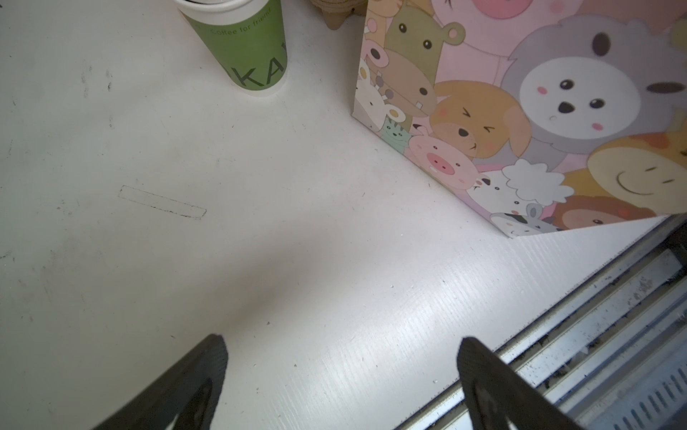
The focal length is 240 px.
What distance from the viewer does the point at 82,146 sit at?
0.820ft

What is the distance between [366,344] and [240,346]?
12.0cm

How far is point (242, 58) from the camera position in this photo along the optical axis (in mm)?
206

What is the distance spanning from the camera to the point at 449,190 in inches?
9.97

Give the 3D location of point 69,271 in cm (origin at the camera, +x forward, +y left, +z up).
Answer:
(23.1, 26.4, -5.1)

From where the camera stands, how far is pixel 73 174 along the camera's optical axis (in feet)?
0.805

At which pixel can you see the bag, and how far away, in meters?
[521, 111], 0.137 meters

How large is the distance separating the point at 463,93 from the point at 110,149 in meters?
0.335

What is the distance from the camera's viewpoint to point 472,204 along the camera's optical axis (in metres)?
0.246

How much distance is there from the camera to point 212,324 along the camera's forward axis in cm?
22.8

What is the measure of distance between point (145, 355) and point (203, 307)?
0.208ft

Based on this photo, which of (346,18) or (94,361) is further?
(346,18)

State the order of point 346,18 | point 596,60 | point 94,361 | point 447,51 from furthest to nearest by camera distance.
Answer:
point 346,18 → point 94,361 → point 447,51 → point 596,60

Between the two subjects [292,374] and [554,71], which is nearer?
[554,71]

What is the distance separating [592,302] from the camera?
0.244 metres

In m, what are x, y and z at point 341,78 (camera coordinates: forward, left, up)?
(0.273, 0.002, 0.145)

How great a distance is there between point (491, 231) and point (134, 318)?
1.187 ft

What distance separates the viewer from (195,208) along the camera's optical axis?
244mm
